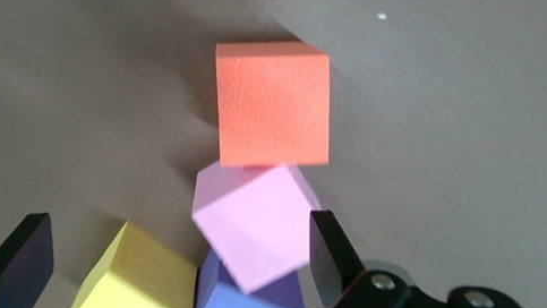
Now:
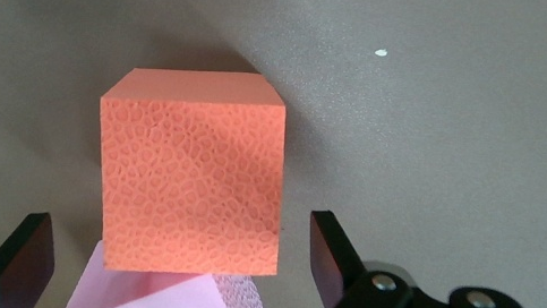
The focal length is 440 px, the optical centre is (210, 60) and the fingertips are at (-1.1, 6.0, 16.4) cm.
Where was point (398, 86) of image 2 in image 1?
[396, 38]
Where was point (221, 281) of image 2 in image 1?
[291, 169]
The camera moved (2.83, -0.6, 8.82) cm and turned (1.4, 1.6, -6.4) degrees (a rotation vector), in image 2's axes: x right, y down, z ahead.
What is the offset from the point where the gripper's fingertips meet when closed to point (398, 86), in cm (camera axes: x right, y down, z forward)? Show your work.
Match in image 1: (396, 38)
Lens distortion: small
Without the rotation = (396, 38) rotated by (-1.4, -1.6, 6.4) degrees = (382, 69)
Disparity in y = 69 - 86 = -17 px
Pixels from centre = 69 - 60 = 9 px
Depth = (focal length * move down - pixels from centre * move ahead) / disparity = (440 * (-0.6) - 9 * 8.82) / (-17) = (-264 - 79.38) / (-17) = -343.38 / (-17) = 20.2 cm
Right of the camera = (x - centre x) * depth / focal length = (398 - 210) * 20.2 / 440 = 8.6 cm
Down from the camera = (y - centre y) * depth / focal length = (86 - 60) * 20.2 / 440 = 1.2 cm
From the fingertips = (right, down, depth) - fingertips = (8.6, 1.2, 20.2) - (-1.1, 6.0, 16.4) = (9.7, -4.8, 3.8) cm
Between the fingers? no
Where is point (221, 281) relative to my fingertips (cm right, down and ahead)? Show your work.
Match in image 1: (291, 169)
Lens distortion: small
Without the rotation = (291, 169) rotated by (-1.4, -1.6, 6.4) degrees = (266, 188)
Disparity in y = 188 - 281 = -93 px
Pixels from centre = 188 - 60 = 128 px
Depth = (focal length * move down - pixels from centre * move ahead) / disparity = (440 * (-0.6) - 128 * 8.82) / (-93) = (-264 - 1128.96) / (-93) = -1392.96 / (-93) = 15.0 cm
Right of the camera = (x - centre x) * depth / focal length = (221 - 210) * 15.0 / 440 = 0.4 cm
Down from the camera = (y - centre y) * depth / focal length = (281 - 60) * 15.0 / 440 = 7.5 cm
From the fingertips = (right, down, depth) - fingertips = (0.4, 7.5, 15.0) - (-1.1, 6.0, 16.4) = (1.5, 1.5, -1.4) cm
Between the fingers? maybe
